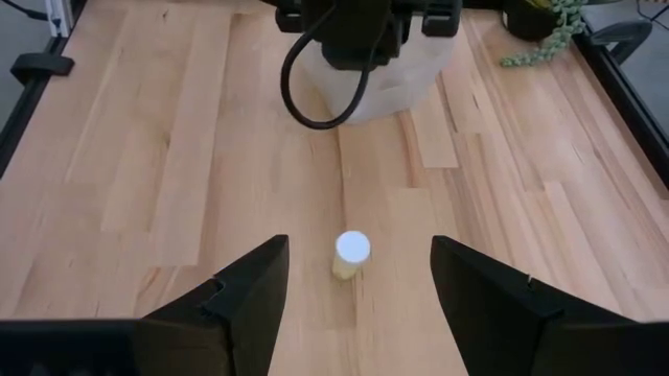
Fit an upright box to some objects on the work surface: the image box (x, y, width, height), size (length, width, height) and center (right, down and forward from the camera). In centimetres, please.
small white cylinder: [332, 231, 39, 49]; [2.6, 2.5, 6.2]; [1.2, 6.0, 28.5] cm

